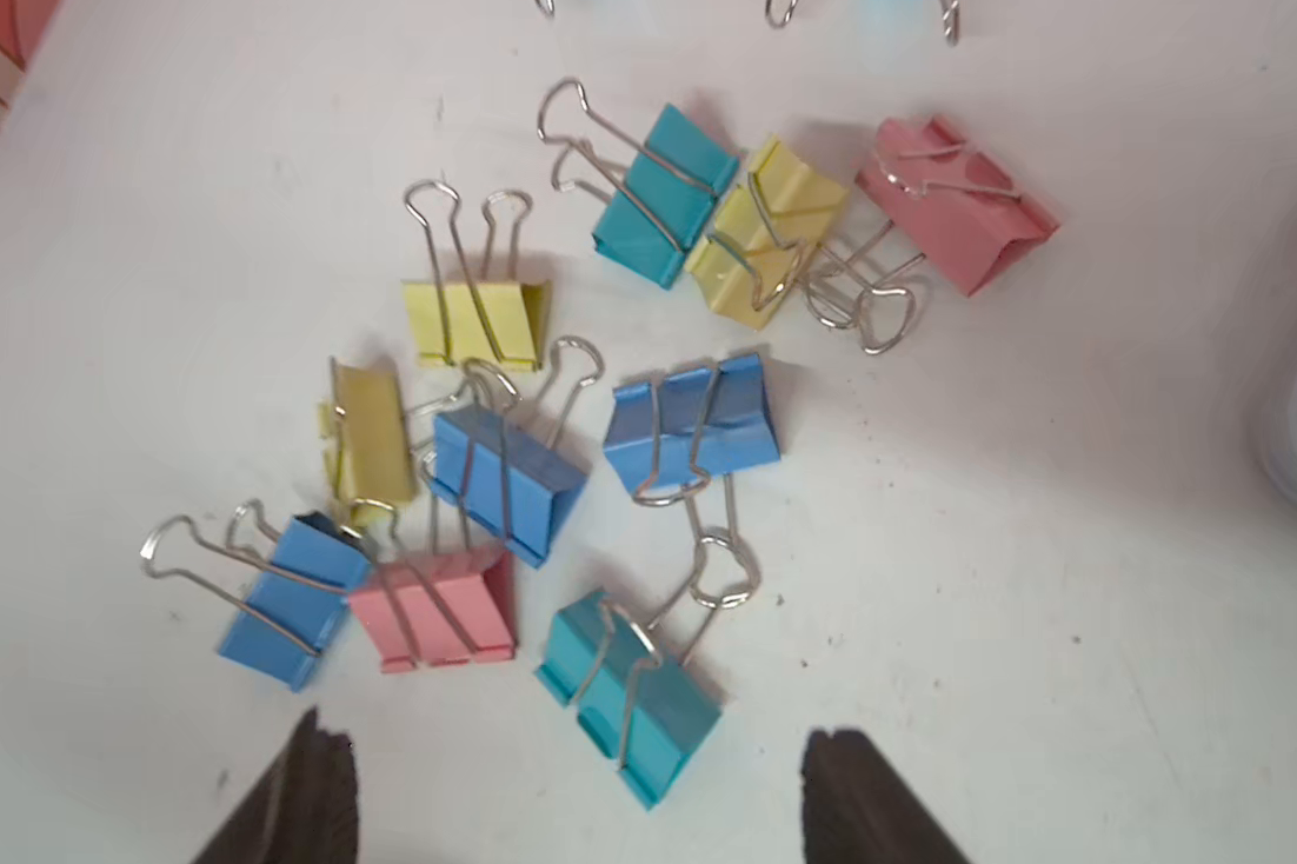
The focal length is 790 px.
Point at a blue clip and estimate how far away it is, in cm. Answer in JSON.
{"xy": [689, 433], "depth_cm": 24.6}
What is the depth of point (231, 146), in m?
0.392
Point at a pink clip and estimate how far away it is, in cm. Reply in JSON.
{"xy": [956, 203], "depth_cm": 23.5}
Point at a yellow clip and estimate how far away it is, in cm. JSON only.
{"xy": [799, 193], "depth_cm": 24.9}
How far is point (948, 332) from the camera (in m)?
0.245
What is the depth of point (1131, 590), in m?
0.209
